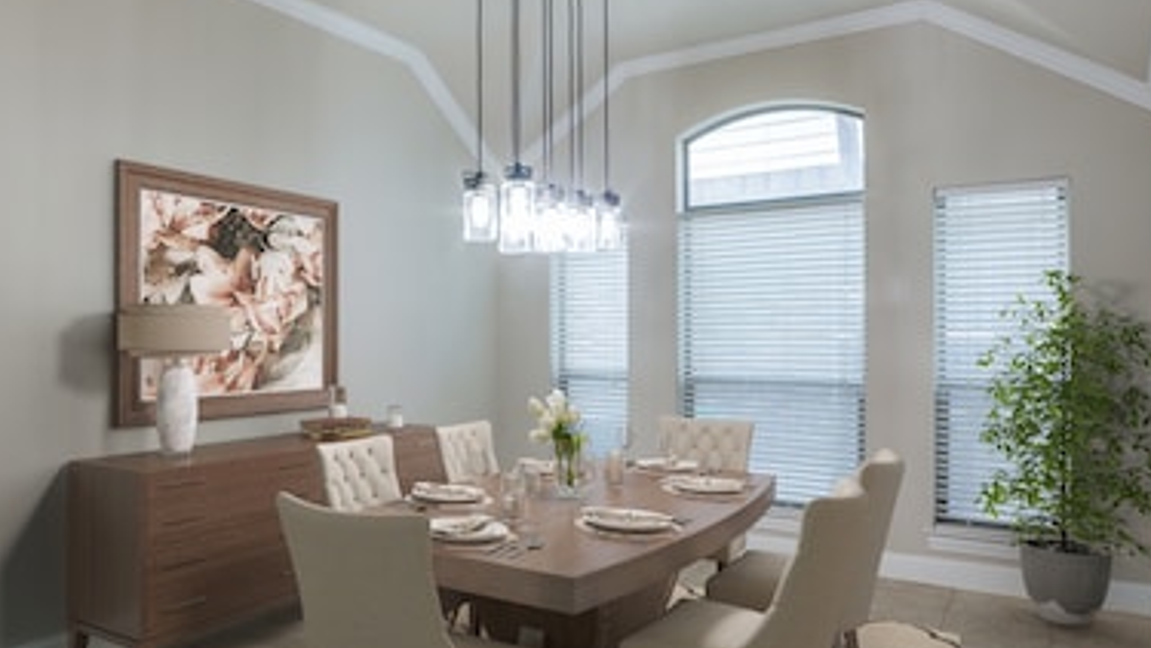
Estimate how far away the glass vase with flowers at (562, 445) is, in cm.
315.8
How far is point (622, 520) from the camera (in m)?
2.71
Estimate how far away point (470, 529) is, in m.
2.62
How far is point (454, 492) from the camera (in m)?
3.10
